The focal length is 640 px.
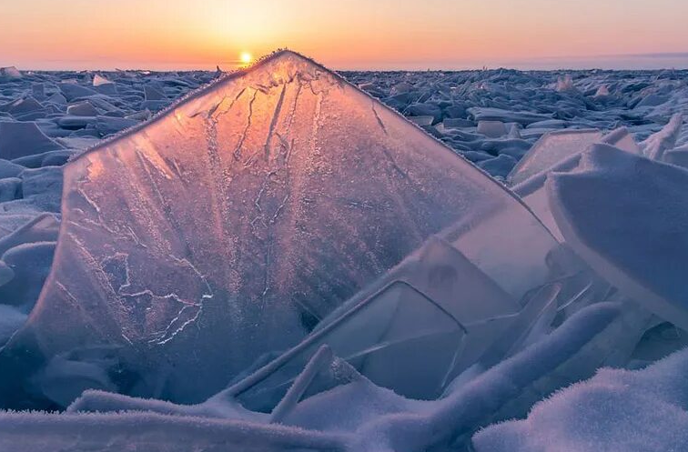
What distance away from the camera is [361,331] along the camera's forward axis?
3.17 feet

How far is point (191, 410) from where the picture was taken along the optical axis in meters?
0.81

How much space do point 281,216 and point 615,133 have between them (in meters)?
0.85

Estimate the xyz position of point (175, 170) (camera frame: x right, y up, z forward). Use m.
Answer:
(-0.27, 0.09, 1.02)

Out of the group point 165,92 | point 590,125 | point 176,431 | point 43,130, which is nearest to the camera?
point 176,431

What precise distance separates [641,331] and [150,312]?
2.36ft

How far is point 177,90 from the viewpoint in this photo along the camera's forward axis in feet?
29.1

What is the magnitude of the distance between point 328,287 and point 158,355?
281mm

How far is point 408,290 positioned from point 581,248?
0.27m

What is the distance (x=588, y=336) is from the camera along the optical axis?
87cm

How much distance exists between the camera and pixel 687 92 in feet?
25.5

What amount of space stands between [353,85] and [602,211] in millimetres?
436

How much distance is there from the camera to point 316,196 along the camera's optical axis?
1007mm

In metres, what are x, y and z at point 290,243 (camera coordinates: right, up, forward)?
(-0.08, -0.03, 1.00)

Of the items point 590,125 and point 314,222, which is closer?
point 314,222

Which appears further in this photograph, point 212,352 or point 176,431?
point 212,352

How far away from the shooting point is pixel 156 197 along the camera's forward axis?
1.02 meters

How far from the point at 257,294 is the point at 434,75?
1771cm

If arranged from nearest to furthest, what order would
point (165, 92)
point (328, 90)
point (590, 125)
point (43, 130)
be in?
point (328, 90)
point (43, 130)
point (590, 125)
point (165, 92)

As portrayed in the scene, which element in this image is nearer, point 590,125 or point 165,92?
point 590,125

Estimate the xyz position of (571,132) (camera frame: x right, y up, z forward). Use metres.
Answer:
(0.63, 0.26, 1.82)

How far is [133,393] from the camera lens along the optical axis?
3.22 ft

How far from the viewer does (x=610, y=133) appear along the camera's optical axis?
1.49 metres
